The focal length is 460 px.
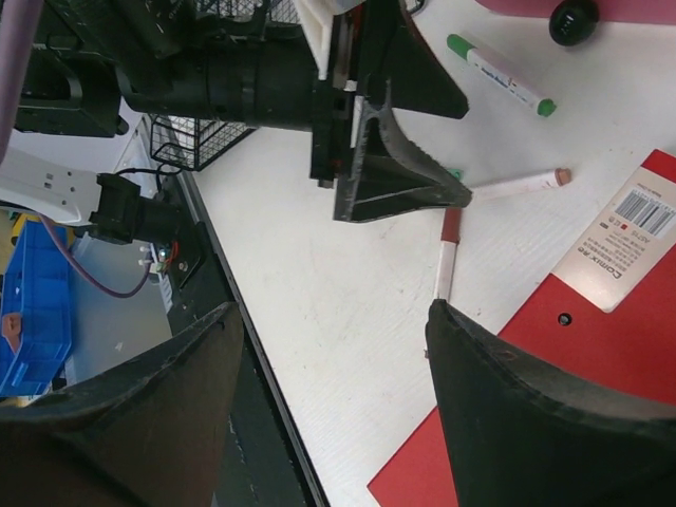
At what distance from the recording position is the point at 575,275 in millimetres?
281

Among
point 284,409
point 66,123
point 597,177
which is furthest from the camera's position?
point 284,409

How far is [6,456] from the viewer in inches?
1.87

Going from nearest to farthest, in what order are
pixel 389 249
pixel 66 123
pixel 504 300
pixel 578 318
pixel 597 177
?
pixel 66 123
pixel 578 318
pixel 597 177
pixel 504 300
pixel 389 249

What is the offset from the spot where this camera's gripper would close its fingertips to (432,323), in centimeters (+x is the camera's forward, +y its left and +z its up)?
(-0.9, -3.0, -0.2)

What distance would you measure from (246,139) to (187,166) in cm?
13.0

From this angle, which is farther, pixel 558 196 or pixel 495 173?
pixel 495 173

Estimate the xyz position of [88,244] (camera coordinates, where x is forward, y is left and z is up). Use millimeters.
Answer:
(923, 509, 18)

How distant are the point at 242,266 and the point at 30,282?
0.615 metres

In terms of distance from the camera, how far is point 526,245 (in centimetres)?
32.5

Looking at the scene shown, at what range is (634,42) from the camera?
301mm

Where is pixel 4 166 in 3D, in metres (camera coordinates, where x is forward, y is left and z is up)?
(0.482, 0.355, 0.093)

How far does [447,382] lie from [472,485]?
0.028 metres

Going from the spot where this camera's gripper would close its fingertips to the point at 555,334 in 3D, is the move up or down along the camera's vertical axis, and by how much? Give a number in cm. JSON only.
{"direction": "down", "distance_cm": 3.1}

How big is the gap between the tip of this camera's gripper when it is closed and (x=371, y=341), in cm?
26.1

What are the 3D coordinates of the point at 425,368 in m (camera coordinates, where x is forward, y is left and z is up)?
(0.361, -0.069, -0.091)

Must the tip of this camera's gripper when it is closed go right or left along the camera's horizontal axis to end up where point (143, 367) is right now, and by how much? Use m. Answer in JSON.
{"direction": "left", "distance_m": 0.038}

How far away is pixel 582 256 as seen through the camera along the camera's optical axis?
28.0 cm

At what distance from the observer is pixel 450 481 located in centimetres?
31.3

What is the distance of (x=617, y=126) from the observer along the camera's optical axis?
29.9 cm

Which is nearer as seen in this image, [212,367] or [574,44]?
[212,367]

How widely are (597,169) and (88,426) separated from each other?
32.8cm

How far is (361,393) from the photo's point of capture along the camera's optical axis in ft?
1.307

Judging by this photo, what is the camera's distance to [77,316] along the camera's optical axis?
2.931ft

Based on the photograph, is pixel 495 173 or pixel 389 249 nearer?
pixel 495 173

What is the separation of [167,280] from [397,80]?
0.495m

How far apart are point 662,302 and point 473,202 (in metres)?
0.147
